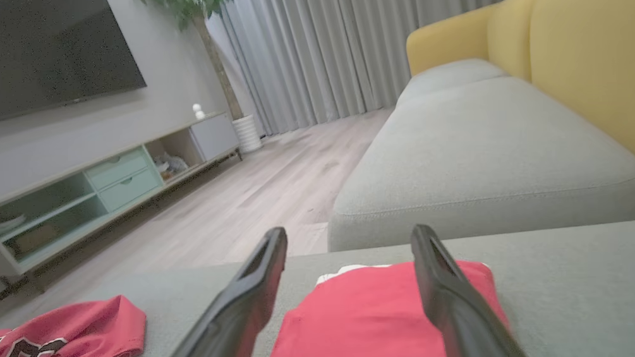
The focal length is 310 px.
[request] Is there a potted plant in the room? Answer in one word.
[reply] Yes
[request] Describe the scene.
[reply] A living room is seen from just above a grey sofa with a yellow back, where red fabric items lie near the gripper. A low cabinet stands along the left wall beneath a dark TV. A potted plant and long grey curtains are in the background.
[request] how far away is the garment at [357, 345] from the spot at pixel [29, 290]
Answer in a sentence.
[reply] The distance separating the spot at pixel [29, 290] and the garment at [357, 345] is roughly 2.30 metres.
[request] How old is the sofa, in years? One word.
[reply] Unknown
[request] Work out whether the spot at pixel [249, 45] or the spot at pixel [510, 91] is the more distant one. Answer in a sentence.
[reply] Between the spot at pixel [249, 45] and the spot at pixel [510, 91], the greater distance from the camera belongs to the spot at pixel [249, 45].
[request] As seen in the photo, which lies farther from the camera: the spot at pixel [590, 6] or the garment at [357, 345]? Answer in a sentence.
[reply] Between the garment at [357, 345] and the spot at pixel [590, 6], the one that lies farther from the camera is the spot at pixel [590, 6].
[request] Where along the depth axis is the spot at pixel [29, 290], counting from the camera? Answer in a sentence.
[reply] The spot at pixel [29, 290] lies at roughly 1.74 metres from the camera.
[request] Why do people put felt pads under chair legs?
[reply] To avoid scratching the floor
